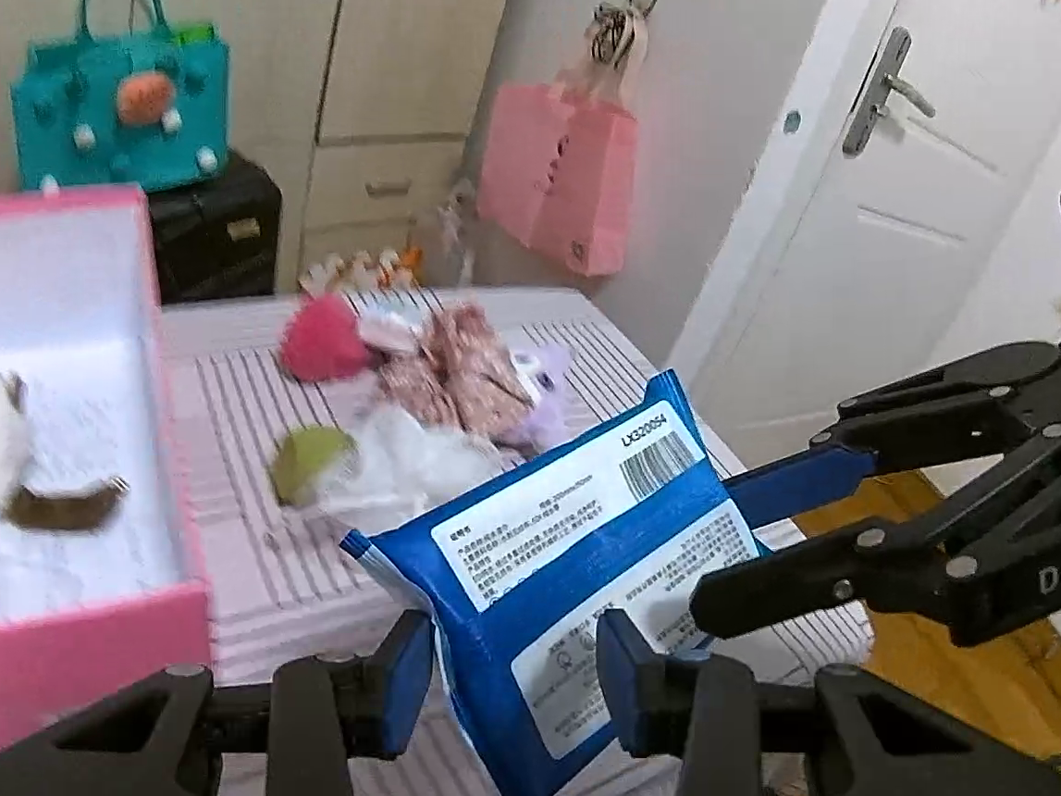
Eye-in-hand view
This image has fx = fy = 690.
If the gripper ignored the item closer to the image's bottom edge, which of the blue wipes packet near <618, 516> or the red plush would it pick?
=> the red plush
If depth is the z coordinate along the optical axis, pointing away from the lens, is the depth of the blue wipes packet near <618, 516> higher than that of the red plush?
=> no
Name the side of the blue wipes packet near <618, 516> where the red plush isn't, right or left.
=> right
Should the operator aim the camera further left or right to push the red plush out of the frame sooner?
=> right
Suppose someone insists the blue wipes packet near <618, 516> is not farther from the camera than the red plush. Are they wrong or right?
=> right
